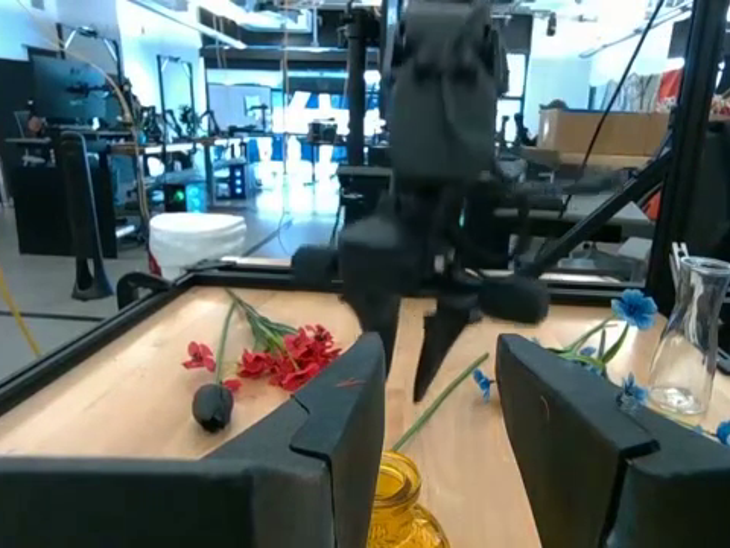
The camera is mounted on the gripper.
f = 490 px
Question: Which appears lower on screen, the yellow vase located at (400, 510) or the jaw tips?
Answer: The yellow vase located at (400, 510).

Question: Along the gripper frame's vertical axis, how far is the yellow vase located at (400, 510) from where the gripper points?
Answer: 0.088m down.

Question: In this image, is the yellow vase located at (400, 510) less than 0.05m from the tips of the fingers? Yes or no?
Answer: No.

